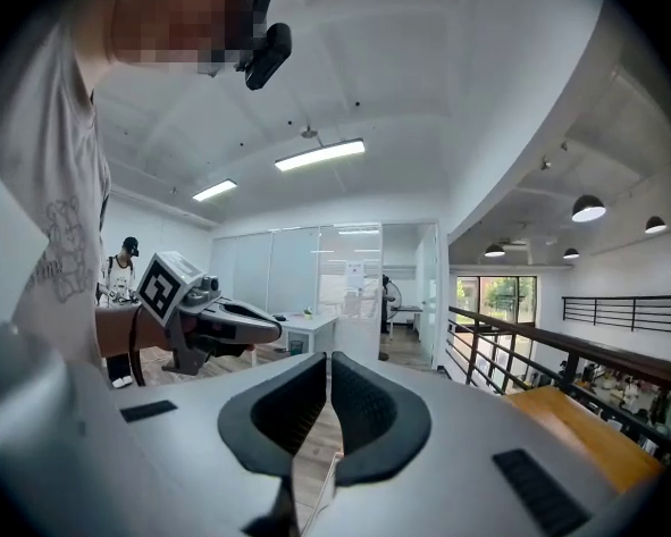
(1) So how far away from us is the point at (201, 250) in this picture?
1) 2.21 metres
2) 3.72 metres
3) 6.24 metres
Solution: 2
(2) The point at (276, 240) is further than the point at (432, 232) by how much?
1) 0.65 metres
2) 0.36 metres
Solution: 1
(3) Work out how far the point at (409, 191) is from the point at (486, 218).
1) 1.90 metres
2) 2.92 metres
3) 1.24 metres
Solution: 2
